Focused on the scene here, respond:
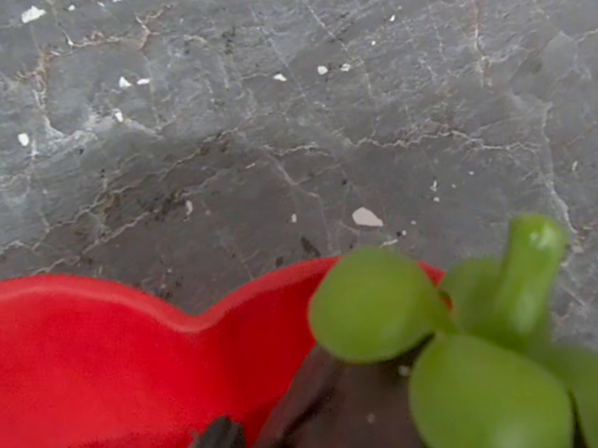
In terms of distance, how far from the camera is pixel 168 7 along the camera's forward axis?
0.192 meters

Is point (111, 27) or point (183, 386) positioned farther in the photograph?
point (111, 27)

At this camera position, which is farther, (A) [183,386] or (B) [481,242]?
(B) [481,242]

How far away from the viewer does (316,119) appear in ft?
0.591

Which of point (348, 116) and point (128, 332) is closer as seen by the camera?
point (128, 332)

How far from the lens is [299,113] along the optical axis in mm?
181

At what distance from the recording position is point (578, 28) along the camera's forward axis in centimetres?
17.1

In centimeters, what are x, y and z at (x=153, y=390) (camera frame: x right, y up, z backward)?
(-3.0, -3.3, -14.4)

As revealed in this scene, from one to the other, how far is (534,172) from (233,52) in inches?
4.06

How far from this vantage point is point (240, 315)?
0.413 ft

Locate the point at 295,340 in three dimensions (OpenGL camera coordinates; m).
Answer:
(0.001, -0.023, -0.133)

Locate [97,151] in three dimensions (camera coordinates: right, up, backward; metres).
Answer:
(-0.058, 0.022, -0.189)

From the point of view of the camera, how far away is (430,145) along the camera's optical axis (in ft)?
0.571

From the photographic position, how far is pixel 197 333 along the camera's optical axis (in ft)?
0.414

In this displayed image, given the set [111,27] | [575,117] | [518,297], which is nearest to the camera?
[518,297]

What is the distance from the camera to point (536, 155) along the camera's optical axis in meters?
0.169

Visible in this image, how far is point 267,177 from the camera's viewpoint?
18.0 centimetres

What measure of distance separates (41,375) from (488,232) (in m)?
0.115

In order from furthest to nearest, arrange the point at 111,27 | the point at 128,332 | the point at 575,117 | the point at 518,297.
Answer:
the point at 111,27 > the point at 575,117 > the point at 128,332 > the point at 518,297

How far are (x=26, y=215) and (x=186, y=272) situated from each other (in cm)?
4.9

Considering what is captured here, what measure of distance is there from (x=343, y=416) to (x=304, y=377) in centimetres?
1.2

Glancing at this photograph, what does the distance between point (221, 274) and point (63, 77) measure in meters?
0.078

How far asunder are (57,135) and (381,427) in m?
0.150
